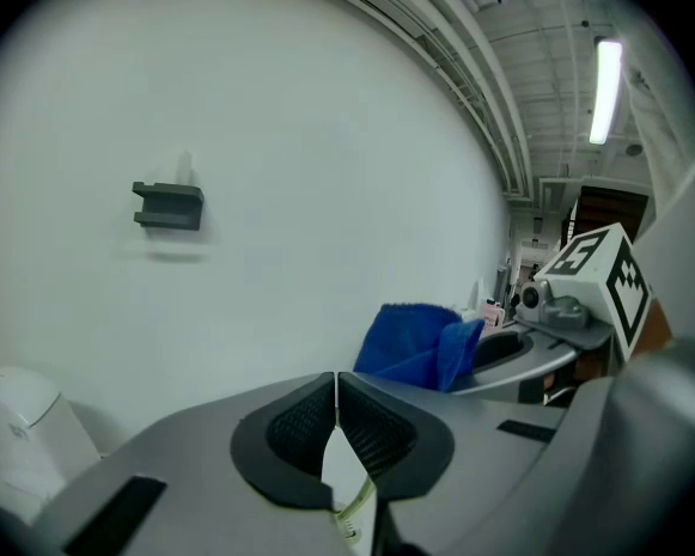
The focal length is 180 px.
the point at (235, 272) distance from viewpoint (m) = 0.470
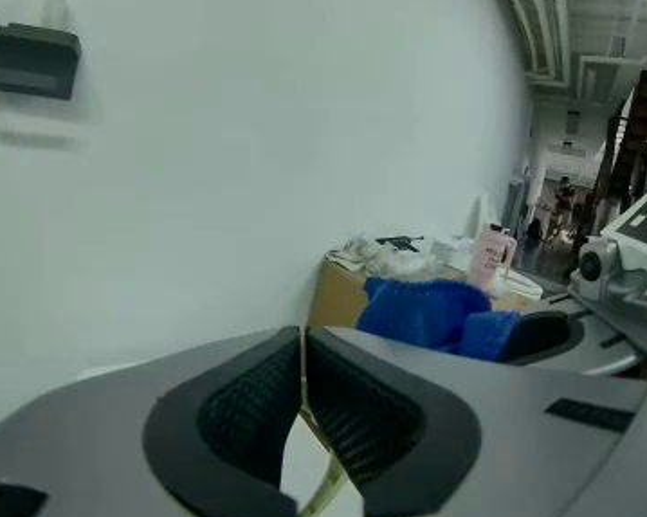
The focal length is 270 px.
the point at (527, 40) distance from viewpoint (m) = 1.663
